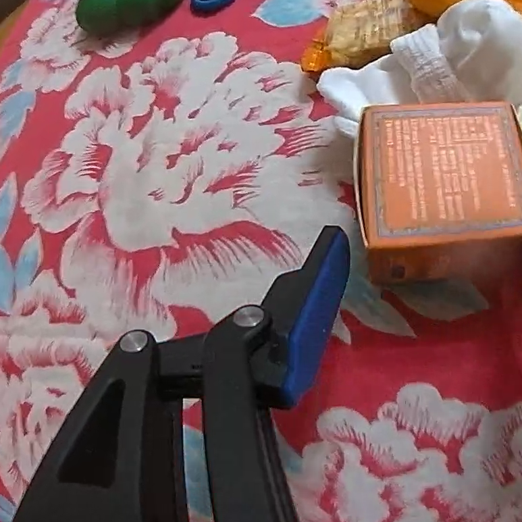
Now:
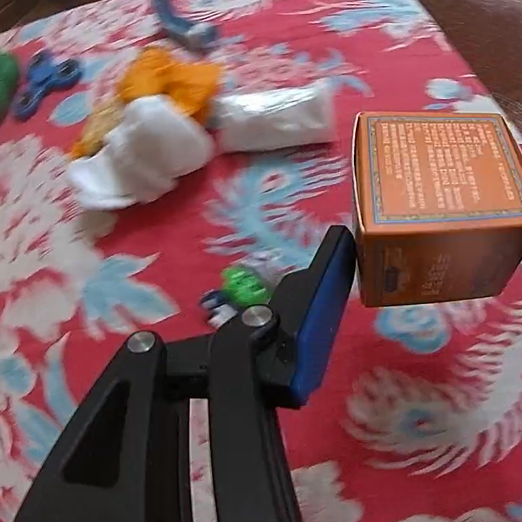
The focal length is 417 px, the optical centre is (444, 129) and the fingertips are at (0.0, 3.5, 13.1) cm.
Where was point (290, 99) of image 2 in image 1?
out of view
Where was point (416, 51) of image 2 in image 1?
out of view
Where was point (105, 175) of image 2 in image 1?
[380, 96]
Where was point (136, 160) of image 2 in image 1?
[459, 80]
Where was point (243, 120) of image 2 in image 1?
out of view
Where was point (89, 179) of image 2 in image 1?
[355, 97]
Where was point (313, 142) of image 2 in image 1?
out of view
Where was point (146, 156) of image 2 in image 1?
[472, 77]
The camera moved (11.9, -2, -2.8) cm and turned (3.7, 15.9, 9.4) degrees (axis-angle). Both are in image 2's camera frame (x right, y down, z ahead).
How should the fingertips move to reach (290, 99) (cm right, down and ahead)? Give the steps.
Match in image 1: out of view, so can't triangulate
Depth ≈ 22.5 cm
Right of the camera ≈ -8.7 cm
Down from the camera ≈ -1.7 cm
From the fingertips = (right, down, depth) − fingertips = (-8.7, -1.7, 22.5) − (0.0, 3.5, 13.1) = (-8.7, -5.2, 9.4) cm
Would closing now pinch that exact spot? no
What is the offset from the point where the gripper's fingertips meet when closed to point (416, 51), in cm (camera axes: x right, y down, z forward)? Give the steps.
Match in image 1: out of view, so can't triangulate
Depth ≈ 32.7 cm
Right of the camera = (x − centre x) × depth ÷ focal length = (416 − 444) × 32.7 ÷ 417 = -2.2 cm
Down from the camera = (y − centre y) × depth ÷ focal length = (51 − 129) × 32.7 ÷ 417 = -6.1 cm
From the fingertips = (right, down, depth) − fingertips = (-2.2, -6.1, 32.7) − (0.0, 3.5, 13.1) = (-2.2, -9.6, 19.6) cm
Would closing now pinch that exact spot? no
